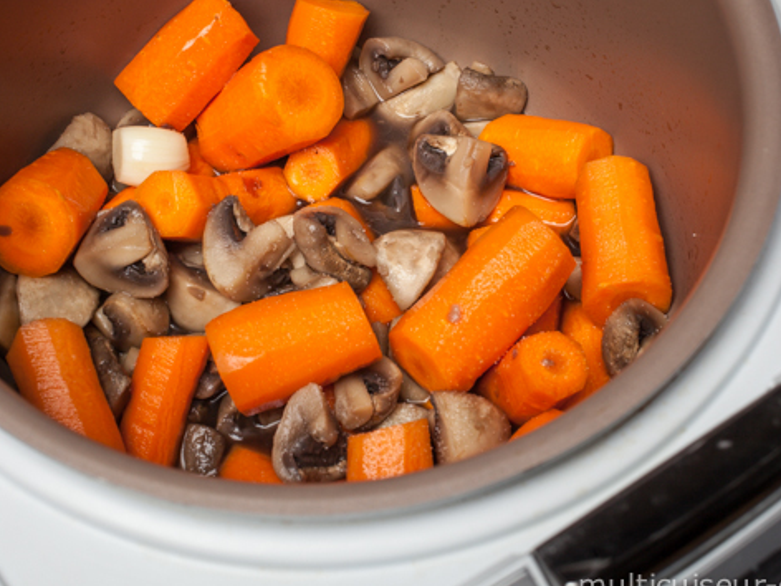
Would you say the point at (709, 356) sits under 30 cm away from the camera? -> yes
Answer this for the image: the sliced mushroom at (242, 252) closer to the camera than the point at (149, 497)? -> no
How far back from the lens is the mushroom cap at (124, 252), in cm? -> 25.8
How far does the camera sit from the thick carrot slice at (482, 303), in cm? -> 24.6
If I'm looking through this camera, how far away is the point at (116, 50), in cm? -> 28.8
Is the point at (70, 235) more distant from the camera than 15 cm? -> yes
Distance between the sliced mushroom at (242, 252) and the mushroom cap at (124, 252) please
(in cm) -> 2.8
